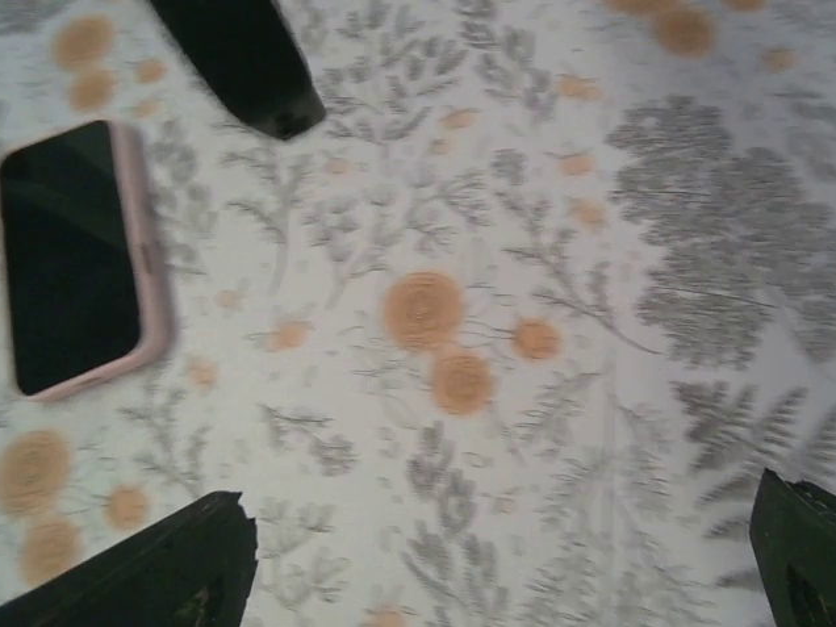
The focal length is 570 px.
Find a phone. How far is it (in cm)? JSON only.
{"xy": [80, 243], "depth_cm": 29.0}
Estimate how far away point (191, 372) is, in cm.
27.4
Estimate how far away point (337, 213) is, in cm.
29.1
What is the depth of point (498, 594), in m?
0.229
